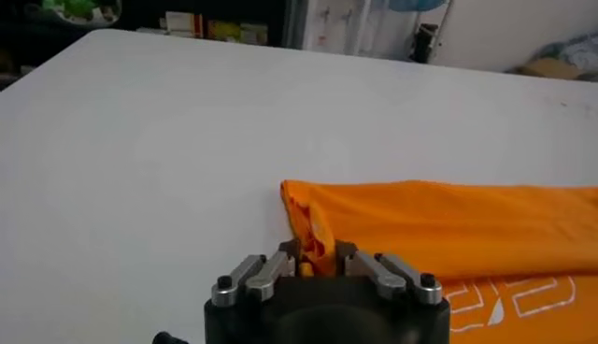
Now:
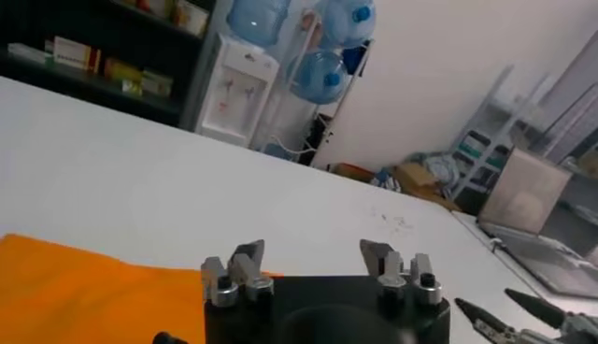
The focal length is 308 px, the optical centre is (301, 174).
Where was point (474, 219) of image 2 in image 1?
out of view
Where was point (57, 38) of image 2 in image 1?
[167, 13]
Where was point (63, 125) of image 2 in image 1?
[238, 64]
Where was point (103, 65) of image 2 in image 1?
[206, 29]
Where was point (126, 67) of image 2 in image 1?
[225, 24]
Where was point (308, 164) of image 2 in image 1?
hidden
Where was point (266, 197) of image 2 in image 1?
[434, 99]
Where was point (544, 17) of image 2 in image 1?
out of view
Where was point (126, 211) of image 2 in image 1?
[328, 122]
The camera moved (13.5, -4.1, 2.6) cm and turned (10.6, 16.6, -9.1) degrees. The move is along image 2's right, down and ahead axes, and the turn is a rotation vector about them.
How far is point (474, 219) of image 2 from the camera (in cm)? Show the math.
In image 1: out of view, so can't triangulate
Depth by eye ~ 95.5 cm
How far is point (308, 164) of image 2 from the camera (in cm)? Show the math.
In image 1: hidden, so can't triangulate
Depth by eye ~ 204.7 cm
